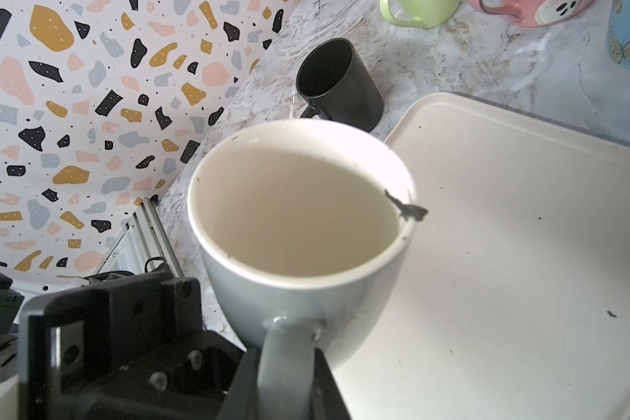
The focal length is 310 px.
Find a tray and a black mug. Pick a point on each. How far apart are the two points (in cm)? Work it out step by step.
Tray: at (564, 281), depth ≈ 24.4 cm
Black mug: at (322, 75), depth ≈ 41.5 cm
Offset across the image ≈ 27.1 cm
Depth offset = 41.5 − 24.4 = 17.1 cm
Total distance = √(offset across the image² + depth offset²) = √(27.1² + 17.1²) = 32.0 cm
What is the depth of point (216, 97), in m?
0.720
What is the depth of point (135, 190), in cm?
71.4
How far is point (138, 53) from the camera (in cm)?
60.5
